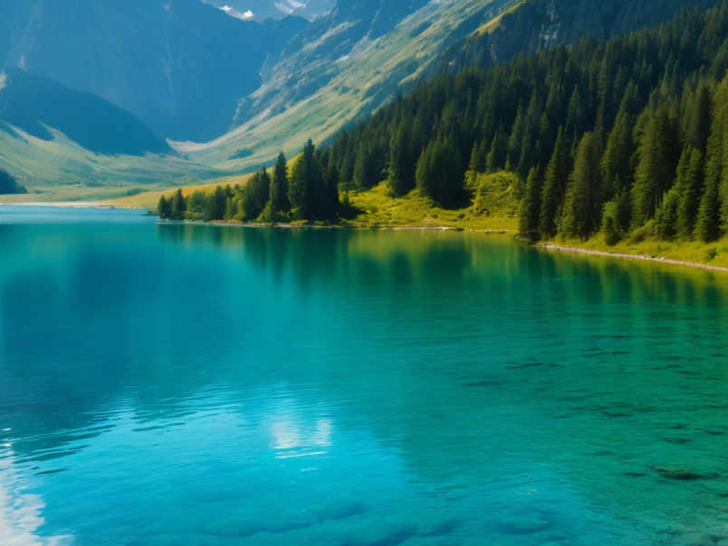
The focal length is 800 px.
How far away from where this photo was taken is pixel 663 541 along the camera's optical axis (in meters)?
25.0

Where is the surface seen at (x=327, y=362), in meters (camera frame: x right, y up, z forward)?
(-2.92, -5.52, 51.80)

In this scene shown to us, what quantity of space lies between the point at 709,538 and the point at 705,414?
51.9 feet

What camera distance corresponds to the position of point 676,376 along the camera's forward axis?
48188 mm

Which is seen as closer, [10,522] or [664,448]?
[10,522]

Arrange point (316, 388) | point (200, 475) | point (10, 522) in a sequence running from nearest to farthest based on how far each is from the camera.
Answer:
1. point (10, 522)
2. point (200, 475)
3. point (316, 388)

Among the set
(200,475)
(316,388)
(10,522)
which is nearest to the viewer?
(10,522)

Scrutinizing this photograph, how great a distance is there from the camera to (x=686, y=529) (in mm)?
26053

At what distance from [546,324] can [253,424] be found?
3476 cm

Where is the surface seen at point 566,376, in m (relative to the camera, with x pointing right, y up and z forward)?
(10.35, -5.50, 48.27)

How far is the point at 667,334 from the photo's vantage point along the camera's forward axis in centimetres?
6174

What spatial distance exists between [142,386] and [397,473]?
18.2m

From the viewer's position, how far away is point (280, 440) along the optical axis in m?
34.7

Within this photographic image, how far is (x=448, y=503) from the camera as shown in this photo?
28005 mm

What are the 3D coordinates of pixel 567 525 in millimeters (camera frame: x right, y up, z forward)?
(5534, -7333, 26217)

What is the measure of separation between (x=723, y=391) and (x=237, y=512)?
91.0 feet

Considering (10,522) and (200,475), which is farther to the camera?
(200,475)

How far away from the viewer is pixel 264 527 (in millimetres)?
25278

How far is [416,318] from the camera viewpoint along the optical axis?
228 ft

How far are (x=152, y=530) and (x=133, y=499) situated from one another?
2803 millimetres

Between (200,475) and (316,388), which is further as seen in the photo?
(316,388)

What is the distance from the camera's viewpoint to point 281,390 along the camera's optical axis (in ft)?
144

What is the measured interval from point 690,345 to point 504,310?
18991mm
